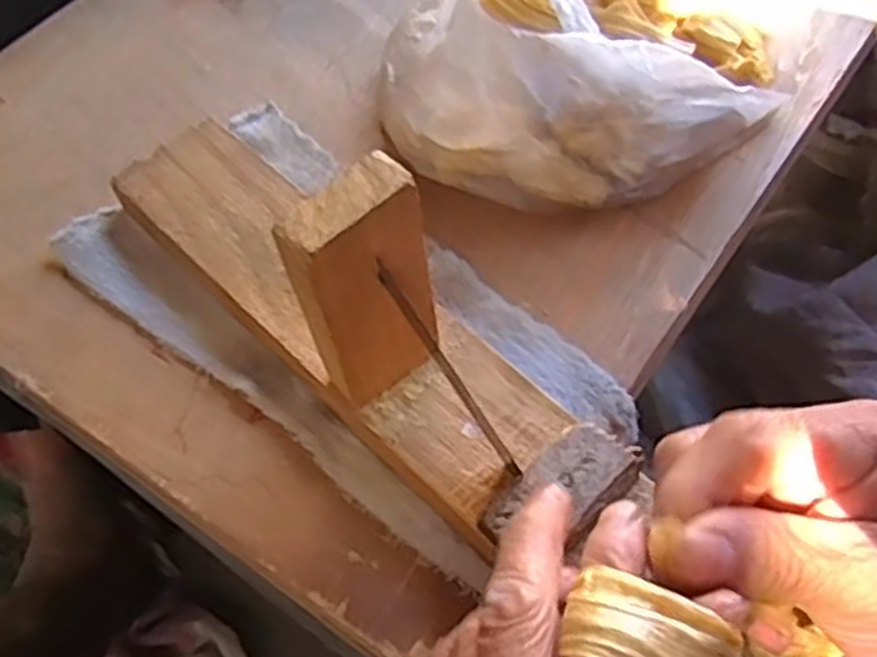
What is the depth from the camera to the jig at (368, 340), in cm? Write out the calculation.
Opposite edges: (189, 127), (533, 461)
Actual span across the line of sight ≈ 17.2 cm
Span in pixels = √((533 − 189)² + (461 − 127)²) = 479 px
Focal length ≈ 880 px
Distance from the camera = focal length × actual span / span in pixels = 880 × 17.2 / 479 = 31.6 cm
